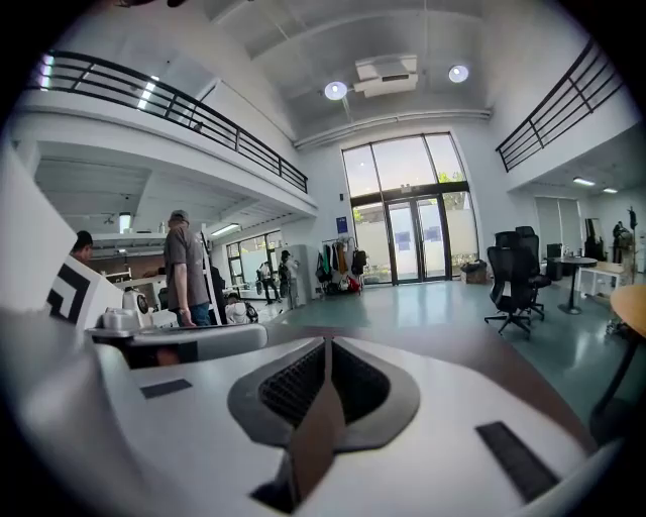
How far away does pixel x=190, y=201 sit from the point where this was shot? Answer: Roughly 8 feet.
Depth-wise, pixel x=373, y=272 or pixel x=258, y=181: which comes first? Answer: Pixel x=258, y=181, I think.
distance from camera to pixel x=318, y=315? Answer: 10 feet.
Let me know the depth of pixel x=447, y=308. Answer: Somewhere near 7 feet.
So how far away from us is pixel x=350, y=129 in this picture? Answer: 11 feet, roughly.
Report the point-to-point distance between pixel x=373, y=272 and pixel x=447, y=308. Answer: Roughly 7 feet.
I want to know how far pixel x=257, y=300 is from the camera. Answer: Approximately 17 feet.
